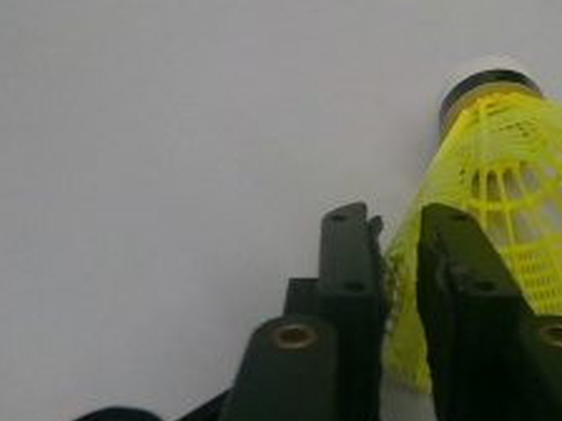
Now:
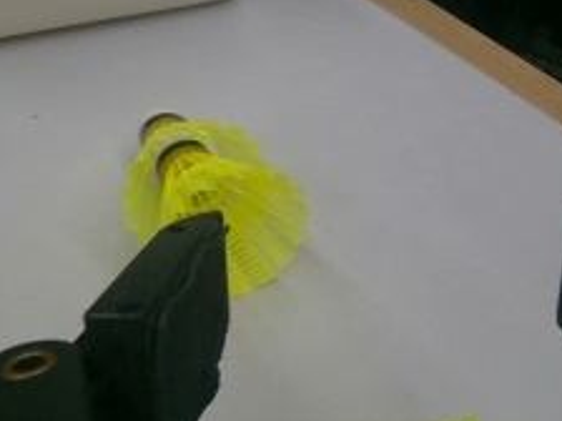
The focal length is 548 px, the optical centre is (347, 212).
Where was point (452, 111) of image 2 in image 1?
out of view
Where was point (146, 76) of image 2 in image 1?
out of view
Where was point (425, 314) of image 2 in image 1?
out of view
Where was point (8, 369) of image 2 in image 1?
on the gripper
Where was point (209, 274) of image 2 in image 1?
on the gripper
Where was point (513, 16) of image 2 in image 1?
out of view
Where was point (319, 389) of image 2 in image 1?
out of view
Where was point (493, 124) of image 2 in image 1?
out of view
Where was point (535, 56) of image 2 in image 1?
out of view
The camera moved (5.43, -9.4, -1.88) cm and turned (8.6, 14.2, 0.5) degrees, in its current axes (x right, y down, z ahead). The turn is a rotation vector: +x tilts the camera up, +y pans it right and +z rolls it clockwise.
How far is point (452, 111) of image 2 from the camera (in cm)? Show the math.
Same point in image 1: out of view, so can't triangulate
Depth by eye ≈ 37.7 cm
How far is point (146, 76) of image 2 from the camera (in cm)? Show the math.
Same point in image 1: out of view, so can't triangulate
Depth by eye ≈ 32.9 cm
